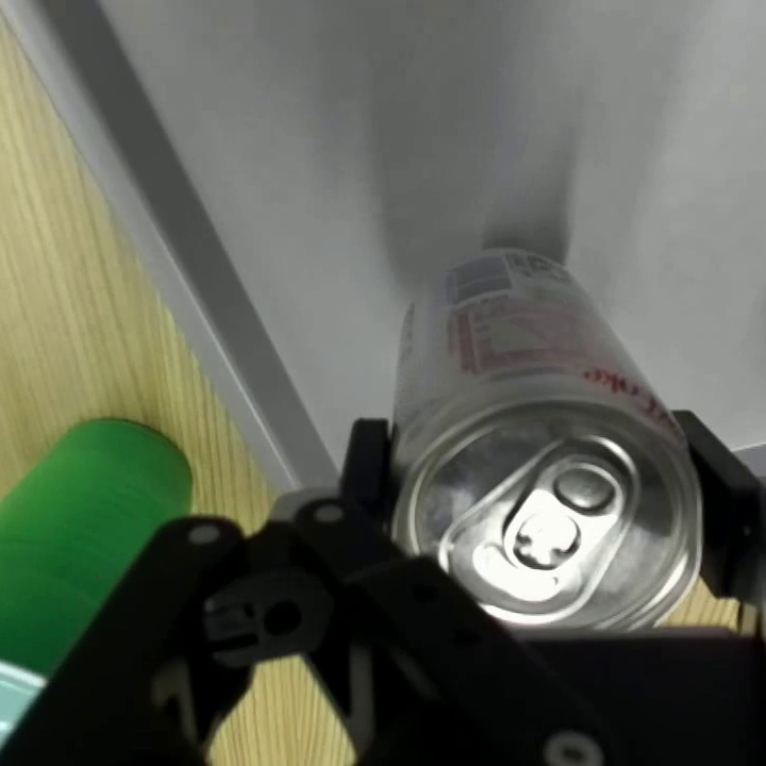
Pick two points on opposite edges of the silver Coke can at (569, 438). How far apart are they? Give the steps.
Real span ≈ 5.2 cm
Endpoints: (392, 442), (685, 437)
Apparent span = √((685 - 392)² + (442 - 437)²) = 293 px
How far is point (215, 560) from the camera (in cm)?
10.9
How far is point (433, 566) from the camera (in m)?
0.098
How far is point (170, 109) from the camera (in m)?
0.228
